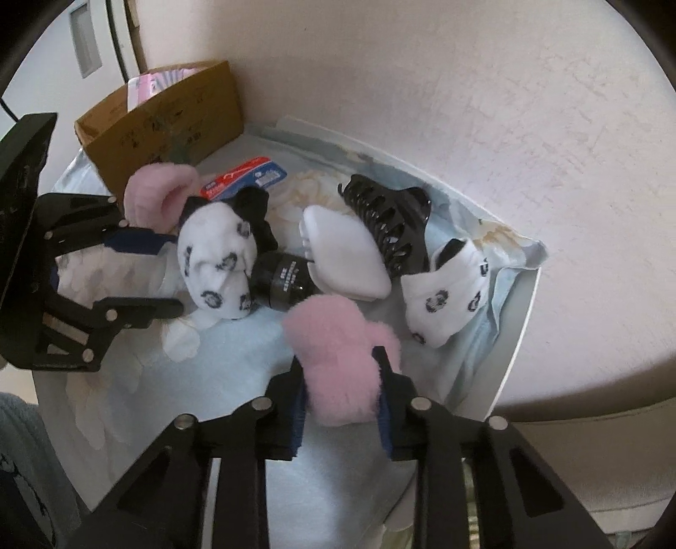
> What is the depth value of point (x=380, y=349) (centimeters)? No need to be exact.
Estimated at 11 centimeters.
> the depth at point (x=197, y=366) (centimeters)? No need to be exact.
It's about 14 centimeters away.
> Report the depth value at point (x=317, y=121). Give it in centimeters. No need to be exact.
It's roughly 19 centimeters from the lens.
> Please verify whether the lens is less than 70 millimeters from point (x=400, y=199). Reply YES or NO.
NO
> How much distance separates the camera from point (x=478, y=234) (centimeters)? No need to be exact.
The depth is 16 centimeters.
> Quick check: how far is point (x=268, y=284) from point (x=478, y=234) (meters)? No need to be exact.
That's roughly 0.14 meters.
